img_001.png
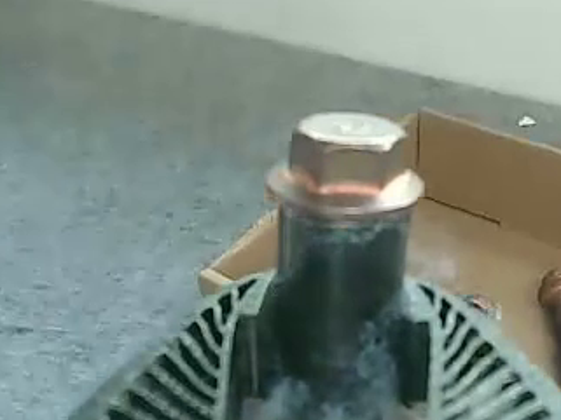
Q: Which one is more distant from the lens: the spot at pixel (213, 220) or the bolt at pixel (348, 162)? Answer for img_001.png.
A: the spot at pixel (213, 220)
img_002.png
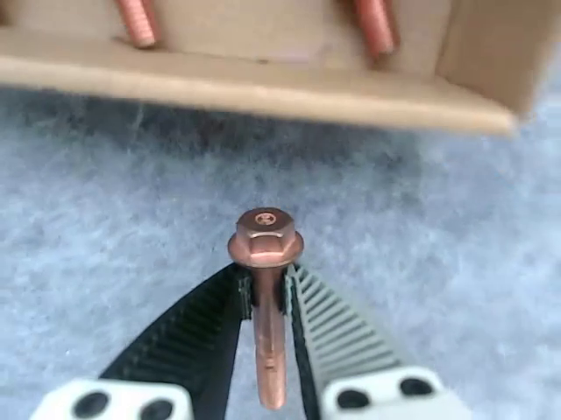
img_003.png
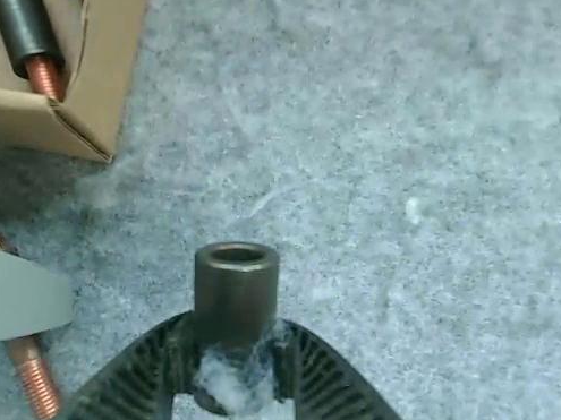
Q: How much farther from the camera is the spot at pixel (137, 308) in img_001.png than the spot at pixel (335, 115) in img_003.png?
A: 17.3 centimeters
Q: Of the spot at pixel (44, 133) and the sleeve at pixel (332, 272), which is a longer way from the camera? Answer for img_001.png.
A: the spot at pixel (44, 133)
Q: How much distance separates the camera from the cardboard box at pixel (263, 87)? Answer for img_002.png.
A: 8.8 centimeters
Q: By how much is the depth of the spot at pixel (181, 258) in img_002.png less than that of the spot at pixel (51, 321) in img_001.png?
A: 19.7 centimeters
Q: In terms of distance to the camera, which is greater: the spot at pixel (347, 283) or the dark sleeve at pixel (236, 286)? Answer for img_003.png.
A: the spot at pixel (347, 283)
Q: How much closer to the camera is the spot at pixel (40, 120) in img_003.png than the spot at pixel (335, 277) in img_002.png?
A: 2.4 centimeters
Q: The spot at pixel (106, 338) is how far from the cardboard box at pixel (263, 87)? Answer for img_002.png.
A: 14.8 centimeters
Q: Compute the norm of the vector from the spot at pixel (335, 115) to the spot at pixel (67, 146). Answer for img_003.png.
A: 9.5 centimeters
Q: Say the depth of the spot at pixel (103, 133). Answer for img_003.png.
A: 17.0 centimeters
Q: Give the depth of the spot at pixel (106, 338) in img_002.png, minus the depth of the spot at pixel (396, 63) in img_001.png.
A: -36.0 centimeters
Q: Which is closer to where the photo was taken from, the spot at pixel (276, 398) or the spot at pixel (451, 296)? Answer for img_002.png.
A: the spot at pixel (276, 398)
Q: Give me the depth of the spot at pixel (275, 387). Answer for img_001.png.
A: 11.7 centimeters
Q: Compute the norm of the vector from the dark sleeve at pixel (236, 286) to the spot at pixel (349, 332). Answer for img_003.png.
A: 8.6 centimeters
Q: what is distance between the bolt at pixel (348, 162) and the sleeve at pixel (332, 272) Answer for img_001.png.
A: 1.5 centimeters
